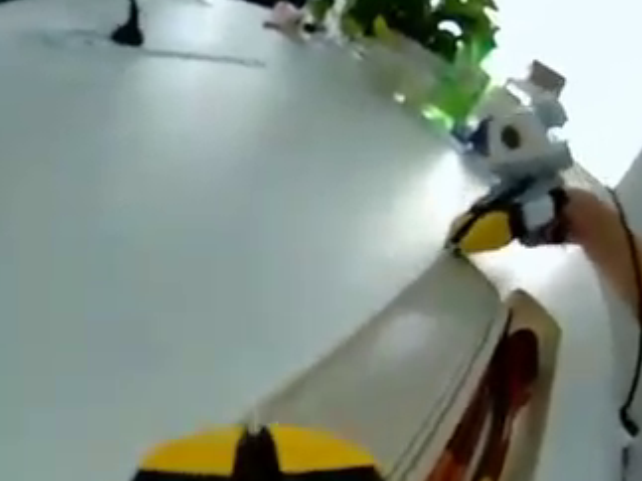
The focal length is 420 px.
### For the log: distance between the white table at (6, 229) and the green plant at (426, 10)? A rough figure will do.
about 92 cm

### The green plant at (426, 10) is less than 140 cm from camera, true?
yes

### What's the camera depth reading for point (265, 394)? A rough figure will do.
about 14 cm

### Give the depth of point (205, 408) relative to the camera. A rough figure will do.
about 13 cm

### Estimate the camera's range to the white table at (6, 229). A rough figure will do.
about 13 cm

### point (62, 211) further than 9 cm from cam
yes

